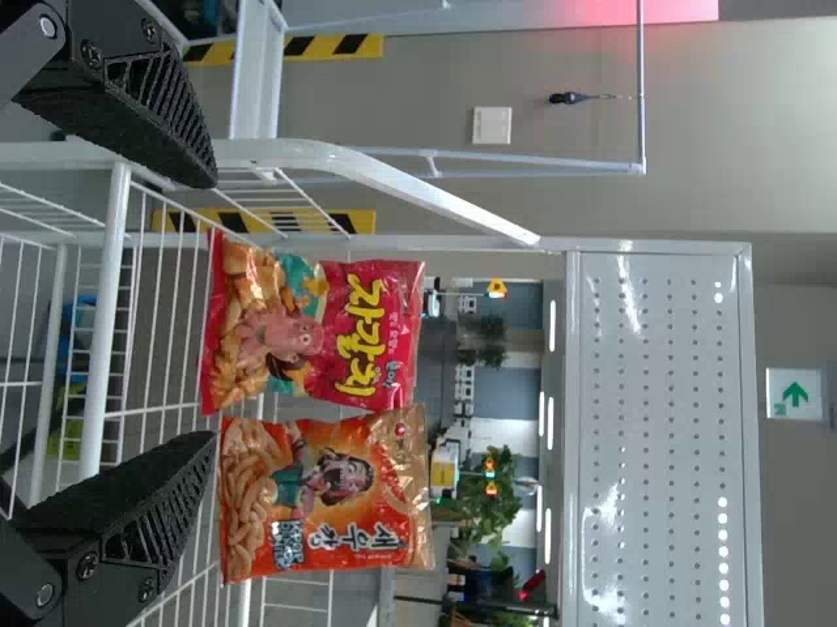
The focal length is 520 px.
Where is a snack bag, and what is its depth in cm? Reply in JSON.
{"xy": [318, 495], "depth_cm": 51.0}
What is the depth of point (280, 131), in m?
1.737
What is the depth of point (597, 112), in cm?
158.2
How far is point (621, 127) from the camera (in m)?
1.565
